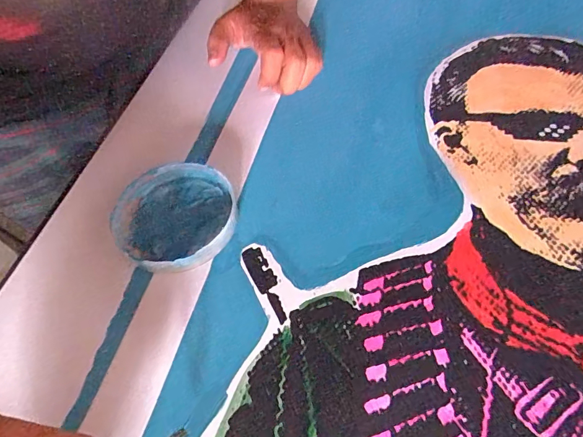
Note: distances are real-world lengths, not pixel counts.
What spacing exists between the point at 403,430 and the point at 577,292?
13.9 cm

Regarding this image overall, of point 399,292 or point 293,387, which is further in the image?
point 399,292

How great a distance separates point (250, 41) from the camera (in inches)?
14.56

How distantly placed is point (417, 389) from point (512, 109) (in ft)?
0.829

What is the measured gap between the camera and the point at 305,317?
255 mm

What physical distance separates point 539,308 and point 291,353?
0.507 feet

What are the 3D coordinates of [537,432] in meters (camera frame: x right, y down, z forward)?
(0.129, 0.112, 0.206)

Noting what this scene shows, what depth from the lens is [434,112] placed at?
1.149ft

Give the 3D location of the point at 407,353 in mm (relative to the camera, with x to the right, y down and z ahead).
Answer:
(69, 80, 236)

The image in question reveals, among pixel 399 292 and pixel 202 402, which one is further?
pixel 399 292

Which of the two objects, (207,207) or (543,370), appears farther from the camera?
(207,207)

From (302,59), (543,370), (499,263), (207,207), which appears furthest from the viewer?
(302,59)

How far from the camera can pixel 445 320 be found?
24.4 centimetres

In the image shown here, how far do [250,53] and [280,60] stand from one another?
7.7 centimetres

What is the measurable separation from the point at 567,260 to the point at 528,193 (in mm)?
57

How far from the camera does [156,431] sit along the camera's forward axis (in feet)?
0.740

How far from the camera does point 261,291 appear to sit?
0.270 metres

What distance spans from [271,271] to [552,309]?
178mm

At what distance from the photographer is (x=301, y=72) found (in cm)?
35.8

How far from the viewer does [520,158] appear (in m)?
0.311

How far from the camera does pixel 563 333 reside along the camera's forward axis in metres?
0.231

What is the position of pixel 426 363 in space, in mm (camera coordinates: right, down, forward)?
(79, 84, 232)

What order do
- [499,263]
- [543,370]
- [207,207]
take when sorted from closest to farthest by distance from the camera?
1. [543,370]
2. [499,263]
3. [207,207]
